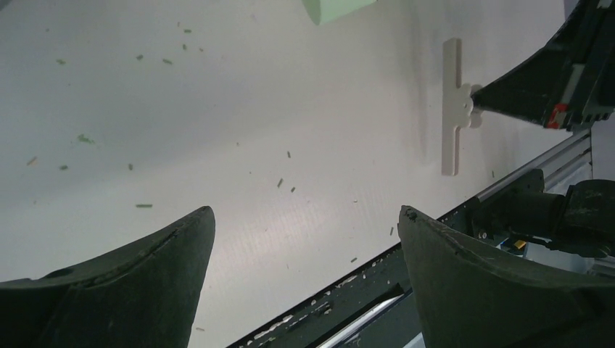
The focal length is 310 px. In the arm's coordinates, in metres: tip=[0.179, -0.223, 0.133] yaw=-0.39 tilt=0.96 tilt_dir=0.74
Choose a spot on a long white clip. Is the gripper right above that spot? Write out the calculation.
Long white clip: pixel (460, 114)
Going straight down, the gripper lands at: (229, 191)
Gap right in the image ~ 0.231 m
Gap up in the image ~ 0.074 m
Image right, in the arm's axes = (cos(yaw), sin(yaw)) = (cos(-0.39), sin(-0.39)) = (0.925, -0.380)
Image up, in the arm's axes = (-sin(yaw), cos(yaw)) = (0.380, 0.925)
Move = gap right * image right + gap up * image up = 0.231 * (0.925, -0.380) + 0.074 * (0.380, 0.925) = (0.242, -0.019) m
New position = tip + move = (0.179, -0.223) + (0.242, -0.019) = (0.421, -0.242) m
Length of the move = sqrt(0.242**2 + (-0.019)**2) = 0.243 m
Lined up (within 0.02 m)? 0.243 >= 0.02, so no
